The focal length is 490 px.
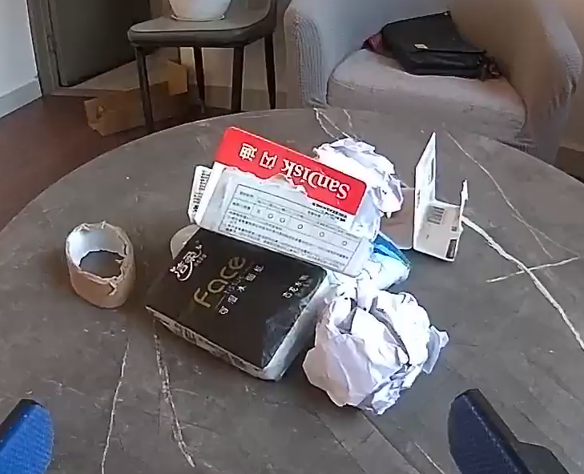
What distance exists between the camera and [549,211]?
33.8cm

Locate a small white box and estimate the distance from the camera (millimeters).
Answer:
[439, 213], 327 millimeters

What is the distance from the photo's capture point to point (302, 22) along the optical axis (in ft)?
3.373

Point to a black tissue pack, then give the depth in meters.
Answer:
(243, 309), 0.205 meters

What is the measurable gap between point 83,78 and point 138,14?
57.9cm

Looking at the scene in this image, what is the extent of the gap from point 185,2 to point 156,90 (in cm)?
51.1

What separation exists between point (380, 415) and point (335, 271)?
0.216 feet

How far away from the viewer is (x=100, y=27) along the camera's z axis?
7.917 feet

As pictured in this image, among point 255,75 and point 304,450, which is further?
point 255,75

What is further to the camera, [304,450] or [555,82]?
[555,82]

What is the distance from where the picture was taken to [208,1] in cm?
139.5

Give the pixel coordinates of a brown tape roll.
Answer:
[100,265]

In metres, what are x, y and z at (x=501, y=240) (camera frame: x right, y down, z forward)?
(0.138, 0.001, 0.302)

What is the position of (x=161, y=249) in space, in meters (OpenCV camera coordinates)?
(-0.077, 0.007, 0.284)

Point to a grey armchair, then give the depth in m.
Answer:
(426, 95), 1.067 m

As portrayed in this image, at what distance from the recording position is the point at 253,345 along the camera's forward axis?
198 mm

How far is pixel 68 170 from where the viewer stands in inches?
59.84

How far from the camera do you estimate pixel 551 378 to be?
20.7cm

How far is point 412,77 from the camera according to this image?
114.6cm

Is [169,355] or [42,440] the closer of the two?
[42,440]

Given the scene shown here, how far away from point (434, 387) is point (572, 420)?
69 millimetres
